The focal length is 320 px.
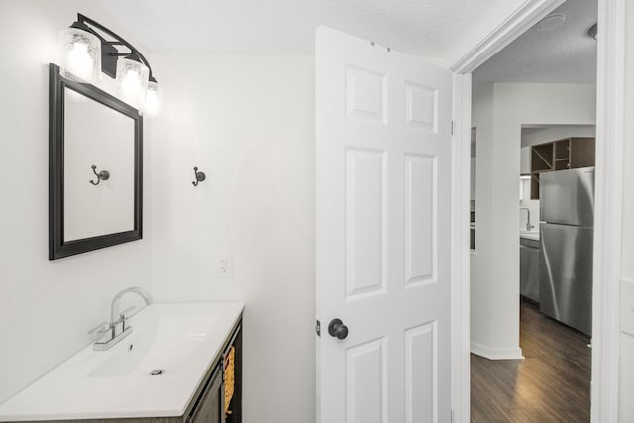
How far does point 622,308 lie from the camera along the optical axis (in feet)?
3.01

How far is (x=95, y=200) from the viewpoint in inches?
52.4

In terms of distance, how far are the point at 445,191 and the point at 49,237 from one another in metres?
1.70

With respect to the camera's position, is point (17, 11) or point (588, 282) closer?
point (17, 11)

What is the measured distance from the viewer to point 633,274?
2.93 feet

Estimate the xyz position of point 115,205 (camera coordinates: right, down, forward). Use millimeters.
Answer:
(-939, -28, 1477)

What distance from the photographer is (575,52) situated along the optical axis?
2291mm

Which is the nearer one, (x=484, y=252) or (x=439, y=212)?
(x=439, y=212)

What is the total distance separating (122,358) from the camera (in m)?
1.24

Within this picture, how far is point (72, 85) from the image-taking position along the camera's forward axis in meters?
1.18

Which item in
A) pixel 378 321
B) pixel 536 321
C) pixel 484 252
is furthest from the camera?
pixel 536 321

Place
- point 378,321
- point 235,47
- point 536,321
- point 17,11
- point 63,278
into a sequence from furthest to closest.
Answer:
point 536,321 → point 235,47 → point 378,321 → point 63,278 → point 17,11

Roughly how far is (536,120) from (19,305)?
376 cm

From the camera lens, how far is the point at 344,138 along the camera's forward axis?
133 centimetres

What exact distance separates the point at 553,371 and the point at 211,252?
2962 mm

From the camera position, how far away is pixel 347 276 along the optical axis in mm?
1358

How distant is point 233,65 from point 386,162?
1100 mm

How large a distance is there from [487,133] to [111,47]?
2.96m

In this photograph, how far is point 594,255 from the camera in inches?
38.5

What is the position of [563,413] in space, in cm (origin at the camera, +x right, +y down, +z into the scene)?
(166, 136, 213)

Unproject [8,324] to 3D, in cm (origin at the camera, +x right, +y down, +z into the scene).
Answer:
(-93, 34, 95)

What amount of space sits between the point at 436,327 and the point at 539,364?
1.93 meters

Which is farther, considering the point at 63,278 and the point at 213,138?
the point at 213,138
